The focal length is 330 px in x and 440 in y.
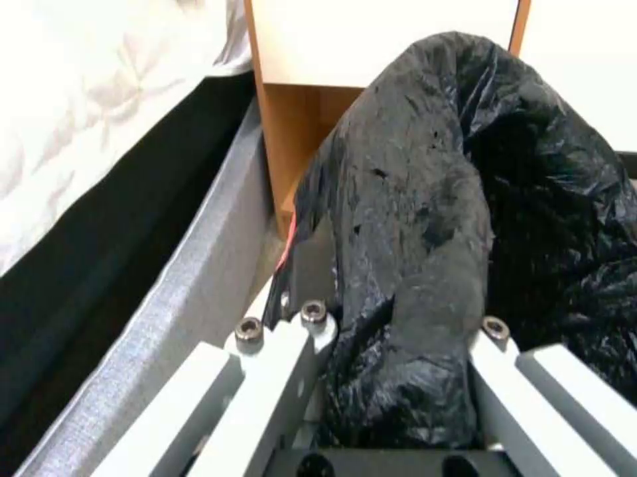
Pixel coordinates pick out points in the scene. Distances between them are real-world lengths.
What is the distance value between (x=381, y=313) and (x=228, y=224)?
0.472 metres

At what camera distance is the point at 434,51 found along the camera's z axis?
0.138 metres

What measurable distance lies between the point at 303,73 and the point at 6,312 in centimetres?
42.3

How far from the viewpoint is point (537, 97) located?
142 mm

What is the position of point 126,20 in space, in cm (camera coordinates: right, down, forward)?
(-19.1, -16.3, 31.8)

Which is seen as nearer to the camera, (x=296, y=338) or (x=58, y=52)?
(x=296, y=338)

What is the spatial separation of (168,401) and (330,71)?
487 mm

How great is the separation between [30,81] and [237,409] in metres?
0.284

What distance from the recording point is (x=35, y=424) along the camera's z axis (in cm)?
30.9

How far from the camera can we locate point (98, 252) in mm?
352

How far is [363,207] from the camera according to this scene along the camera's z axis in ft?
0.339

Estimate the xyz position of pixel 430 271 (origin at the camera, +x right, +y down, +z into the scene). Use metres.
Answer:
(0.031, 0.007, 0.090)

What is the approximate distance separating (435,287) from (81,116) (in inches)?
12.80

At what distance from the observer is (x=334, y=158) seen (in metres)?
0.126

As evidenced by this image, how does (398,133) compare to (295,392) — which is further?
(398,133)

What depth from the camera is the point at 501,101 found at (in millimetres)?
145

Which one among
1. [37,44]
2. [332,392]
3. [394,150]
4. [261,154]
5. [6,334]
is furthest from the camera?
[261,154]

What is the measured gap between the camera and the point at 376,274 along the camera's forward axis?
93mm

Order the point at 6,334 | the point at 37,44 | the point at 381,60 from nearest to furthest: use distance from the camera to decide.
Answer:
the point at 37,44, the point at 6,334, the point at 381,60

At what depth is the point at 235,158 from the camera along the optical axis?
60.1cm

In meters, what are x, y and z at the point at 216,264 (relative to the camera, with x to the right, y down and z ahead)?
(-0.158, 0.031, 0.501)

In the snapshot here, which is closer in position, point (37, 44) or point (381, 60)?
point (37, 44)

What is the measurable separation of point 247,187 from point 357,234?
1.703 feet
